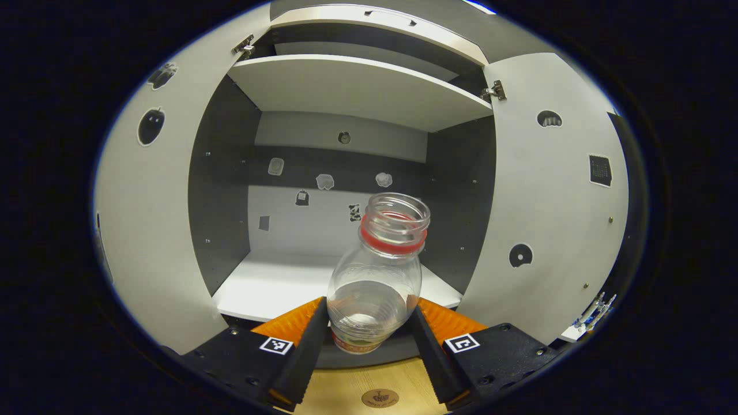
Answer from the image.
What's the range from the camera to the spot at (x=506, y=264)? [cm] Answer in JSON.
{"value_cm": 22.7}

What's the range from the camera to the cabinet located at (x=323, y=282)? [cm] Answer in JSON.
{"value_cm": 35.6}

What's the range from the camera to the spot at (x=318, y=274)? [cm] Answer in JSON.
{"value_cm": 38.7}

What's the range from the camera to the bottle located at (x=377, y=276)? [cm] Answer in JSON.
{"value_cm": 10.1}

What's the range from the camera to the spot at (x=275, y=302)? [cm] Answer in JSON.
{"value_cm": 25.6}

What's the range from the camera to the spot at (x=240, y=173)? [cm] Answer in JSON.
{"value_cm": 33.7}

